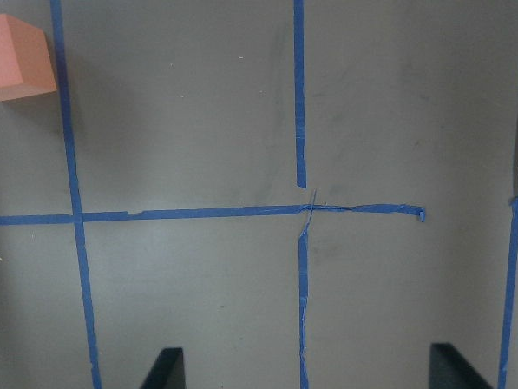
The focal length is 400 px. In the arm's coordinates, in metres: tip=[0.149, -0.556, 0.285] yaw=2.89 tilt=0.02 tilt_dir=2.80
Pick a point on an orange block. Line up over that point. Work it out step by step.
Orange block: at (24, 74)
Going straight down, the gripper lands at: (281, 235)
Gap right in the picture ≈ -0.227 m
Gap up in the picture ≈ 0.163 m
Picture right, in the arm's axes = (cos(yaw), sin(yaw)) = (cos(2.89), sin(2.89)) = (-0.969, 0.249)
Picture up, in the arm's axes = (-sin(yaw), cos(yaw)) = (-0.249, -0.969)
Move = gap right × picture right + gap up × picture up = -0.227 × (-0.969, 0.249) + 0.163 × (-0.249, -0.969) = (0.179, -0.214) m
New position = tip + move = (0.149, -0.556) + (0.179, -0.214) = (0.328, -0.770) m
Length of the move = √(0.179² + (-0.214)²) = 0.279 m
Already lined up (within 0.02 m)? 0.279 ≥ 0.02, so no
